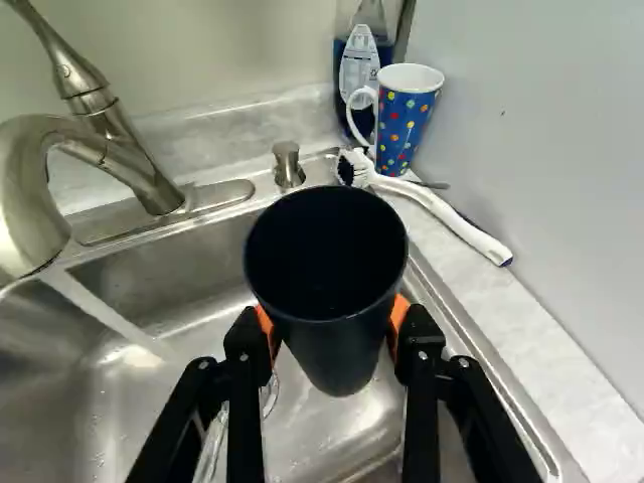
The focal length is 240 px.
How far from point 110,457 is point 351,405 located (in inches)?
15.17

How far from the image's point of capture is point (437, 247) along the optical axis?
0.34 m

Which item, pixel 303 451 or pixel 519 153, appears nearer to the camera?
pixel 519 153

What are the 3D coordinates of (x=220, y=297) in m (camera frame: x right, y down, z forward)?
(-0.220, 0.092, 0.474)

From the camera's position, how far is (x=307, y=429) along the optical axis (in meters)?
0.39

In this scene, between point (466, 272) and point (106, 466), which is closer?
point (466, 272)

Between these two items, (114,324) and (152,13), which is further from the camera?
(152,13)

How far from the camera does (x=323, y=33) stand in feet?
1.20

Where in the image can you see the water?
(114,317)

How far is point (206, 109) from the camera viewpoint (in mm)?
372

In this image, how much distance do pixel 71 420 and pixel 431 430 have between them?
0.54 metres

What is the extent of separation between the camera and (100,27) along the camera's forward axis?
0.874 ft

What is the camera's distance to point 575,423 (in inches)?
8.86

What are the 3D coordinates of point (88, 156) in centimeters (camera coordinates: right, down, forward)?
(-22.4, -8.7, 21.4)

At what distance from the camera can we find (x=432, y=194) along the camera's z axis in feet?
1.19

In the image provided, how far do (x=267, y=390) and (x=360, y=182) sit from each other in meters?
0.40

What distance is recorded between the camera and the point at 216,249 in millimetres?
400

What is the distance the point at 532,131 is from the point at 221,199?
410 millimetres
